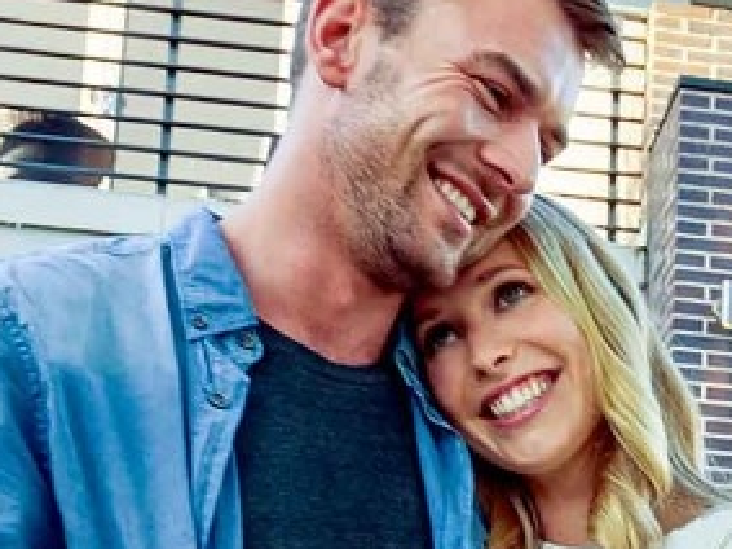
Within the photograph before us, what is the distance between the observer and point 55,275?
2.17 m

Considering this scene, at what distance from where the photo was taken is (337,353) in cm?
236

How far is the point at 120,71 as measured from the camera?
11198 mm

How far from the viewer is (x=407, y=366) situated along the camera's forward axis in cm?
244

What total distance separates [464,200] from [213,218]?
0.84ft

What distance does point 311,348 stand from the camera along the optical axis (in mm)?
2330

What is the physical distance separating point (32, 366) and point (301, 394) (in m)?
0.31

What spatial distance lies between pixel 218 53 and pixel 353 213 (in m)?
9.49

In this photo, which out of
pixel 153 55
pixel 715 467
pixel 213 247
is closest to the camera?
pixel 213 247

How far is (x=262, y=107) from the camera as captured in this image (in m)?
9.37

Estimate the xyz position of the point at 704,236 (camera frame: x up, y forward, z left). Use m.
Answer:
(0.16, 9.62, -1.42)

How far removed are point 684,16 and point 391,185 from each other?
9.06 meters

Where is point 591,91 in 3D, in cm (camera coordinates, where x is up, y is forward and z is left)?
(90, 1129, -111)

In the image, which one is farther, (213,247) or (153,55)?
(153,55)

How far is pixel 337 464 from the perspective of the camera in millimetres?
2247

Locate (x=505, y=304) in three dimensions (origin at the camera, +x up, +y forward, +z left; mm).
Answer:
(-34, 2609, -159)

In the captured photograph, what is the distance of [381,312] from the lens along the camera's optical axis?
7.90 feet

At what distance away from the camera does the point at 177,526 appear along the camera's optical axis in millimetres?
2070

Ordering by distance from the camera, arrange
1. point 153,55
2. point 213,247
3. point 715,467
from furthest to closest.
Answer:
point 153,55 > point 715,467 > point 213,247

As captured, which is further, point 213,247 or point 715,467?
point 715,467

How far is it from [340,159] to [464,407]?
0.37m

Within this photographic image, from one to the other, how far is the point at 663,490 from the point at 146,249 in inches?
28.3
